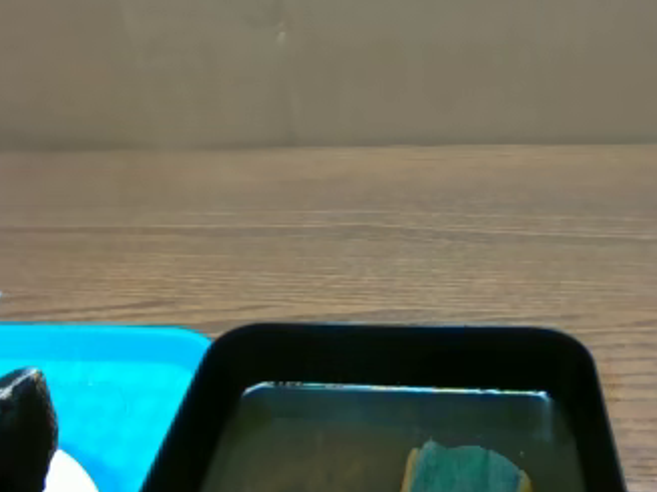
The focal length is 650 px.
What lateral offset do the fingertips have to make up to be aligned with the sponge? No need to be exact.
Right 0.04 metres

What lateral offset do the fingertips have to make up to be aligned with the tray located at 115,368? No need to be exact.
Left 0.14 metres

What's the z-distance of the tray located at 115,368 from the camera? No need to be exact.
About 0.37 metres

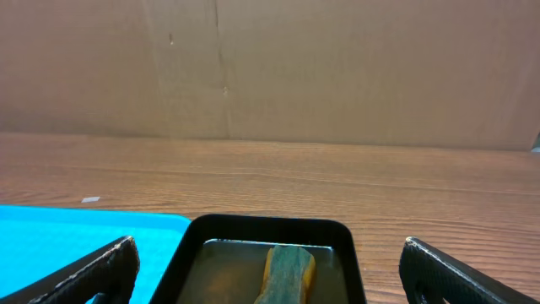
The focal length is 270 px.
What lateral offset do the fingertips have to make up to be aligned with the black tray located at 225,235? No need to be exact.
Left 0.05 metres

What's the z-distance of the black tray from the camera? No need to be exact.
About 0.34 metres

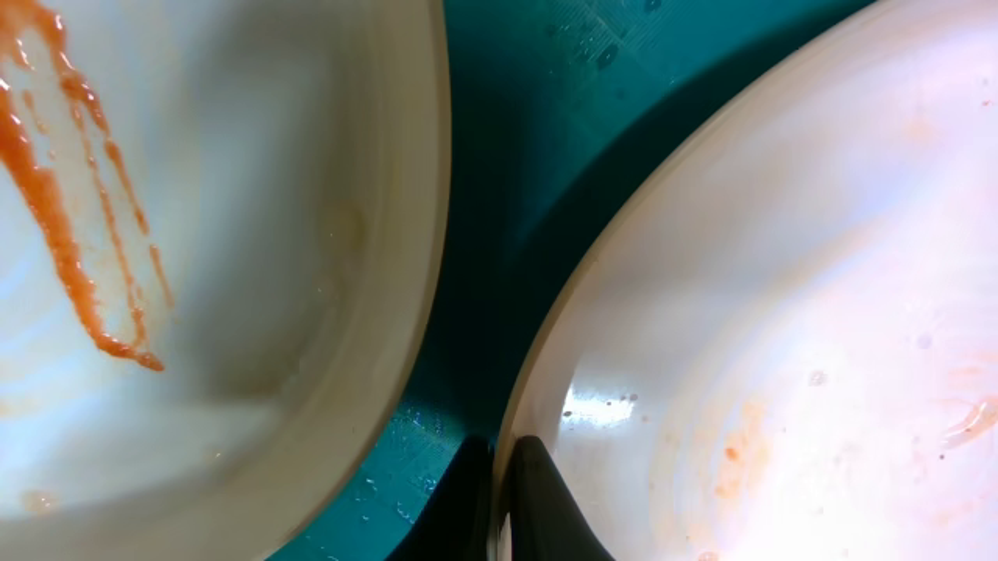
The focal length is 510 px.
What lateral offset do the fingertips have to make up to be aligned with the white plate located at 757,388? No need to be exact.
Right 0.05 metres

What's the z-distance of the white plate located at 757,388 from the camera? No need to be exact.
About 0.10 metres

